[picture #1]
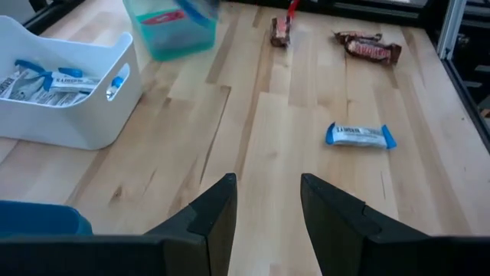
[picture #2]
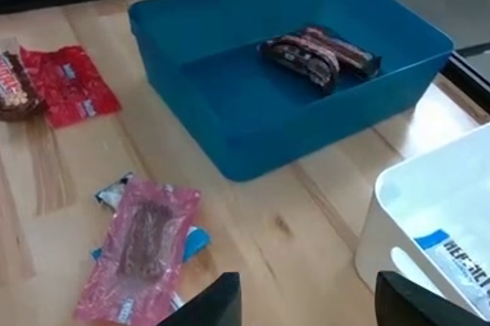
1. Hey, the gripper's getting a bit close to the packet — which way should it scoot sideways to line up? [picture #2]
left
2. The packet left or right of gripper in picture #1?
right
